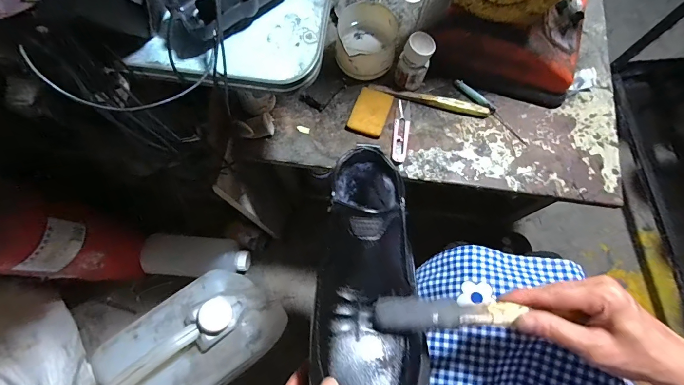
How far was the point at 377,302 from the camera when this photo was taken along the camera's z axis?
291mm

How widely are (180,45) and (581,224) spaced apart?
0.944 meters

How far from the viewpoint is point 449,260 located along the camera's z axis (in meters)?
0.411

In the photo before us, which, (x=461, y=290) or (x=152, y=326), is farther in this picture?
(x=152, y=326)

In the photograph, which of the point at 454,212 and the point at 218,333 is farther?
the point at 454,212

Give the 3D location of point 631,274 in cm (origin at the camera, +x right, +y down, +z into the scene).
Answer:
(70.3, 19.9, 80.9)

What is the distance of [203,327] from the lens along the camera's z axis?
46.4cm

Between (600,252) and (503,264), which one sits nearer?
(503,264)

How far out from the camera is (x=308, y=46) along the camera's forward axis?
302 mm

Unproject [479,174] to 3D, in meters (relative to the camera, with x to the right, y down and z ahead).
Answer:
(0.193, -0.026, 0.472)

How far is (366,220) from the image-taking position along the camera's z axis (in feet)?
0.951

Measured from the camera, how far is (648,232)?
82.9cm

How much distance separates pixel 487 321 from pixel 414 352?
68 mm

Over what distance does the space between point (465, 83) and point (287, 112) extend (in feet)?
0.884

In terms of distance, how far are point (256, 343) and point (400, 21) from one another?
54.2 cm

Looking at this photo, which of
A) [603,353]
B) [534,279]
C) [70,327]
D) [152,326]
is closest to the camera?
[603,353]

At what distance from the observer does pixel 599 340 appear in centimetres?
24.9

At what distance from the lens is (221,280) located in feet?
1.740

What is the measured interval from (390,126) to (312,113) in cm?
11.6

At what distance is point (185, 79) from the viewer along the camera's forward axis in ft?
0.982

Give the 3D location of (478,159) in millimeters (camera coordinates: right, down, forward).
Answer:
(194, -47, 478)

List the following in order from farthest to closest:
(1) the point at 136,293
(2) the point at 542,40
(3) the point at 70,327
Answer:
(1) the point at 136,293, (3) the point at 70,327, (2) the point at 542,40

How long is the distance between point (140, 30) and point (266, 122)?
19.4 cm
